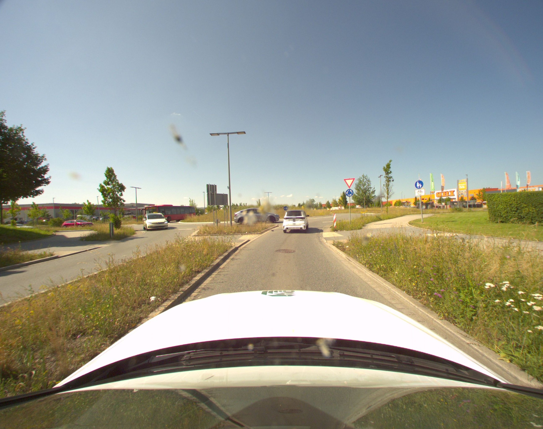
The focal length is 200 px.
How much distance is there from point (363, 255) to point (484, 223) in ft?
37.1

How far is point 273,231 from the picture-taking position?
45.5 feet

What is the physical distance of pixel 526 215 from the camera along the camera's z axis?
32.5ft

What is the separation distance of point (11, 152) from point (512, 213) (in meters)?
28.8

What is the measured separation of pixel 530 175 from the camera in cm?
5424

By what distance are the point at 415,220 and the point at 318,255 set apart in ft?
39.6

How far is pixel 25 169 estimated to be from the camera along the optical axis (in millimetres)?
12944

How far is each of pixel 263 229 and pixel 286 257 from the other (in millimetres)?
7701

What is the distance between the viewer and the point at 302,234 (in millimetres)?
12130

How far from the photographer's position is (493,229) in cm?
908

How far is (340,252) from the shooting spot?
670 cm

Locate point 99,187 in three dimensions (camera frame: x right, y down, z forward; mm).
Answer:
(-16637, -2383, 19244)

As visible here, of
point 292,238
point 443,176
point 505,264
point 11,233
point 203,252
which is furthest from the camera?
point 443,176

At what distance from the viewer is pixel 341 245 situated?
771cm

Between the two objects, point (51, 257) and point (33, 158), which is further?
point (33, 158)

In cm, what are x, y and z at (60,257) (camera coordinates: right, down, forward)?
(-900, 184, 853)

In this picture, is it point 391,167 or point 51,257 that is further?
point 391,167

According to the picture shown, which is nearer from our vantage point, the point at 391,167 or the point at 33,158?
the point at 33,158

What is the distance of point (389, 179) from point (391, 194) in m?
1.68

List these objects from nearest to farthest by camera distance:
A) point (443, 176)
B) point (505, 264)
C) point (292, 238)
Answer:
1. point (505, 264)
2. point (292, 238)
3. point (443, 176)

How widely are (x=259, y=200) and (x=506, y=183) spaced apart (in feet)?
225

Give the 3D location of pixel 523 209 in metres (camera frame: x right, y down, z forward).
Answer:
(12.29, -0.18, 10.08)

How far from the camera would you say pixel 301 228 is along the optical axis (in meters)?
12.8
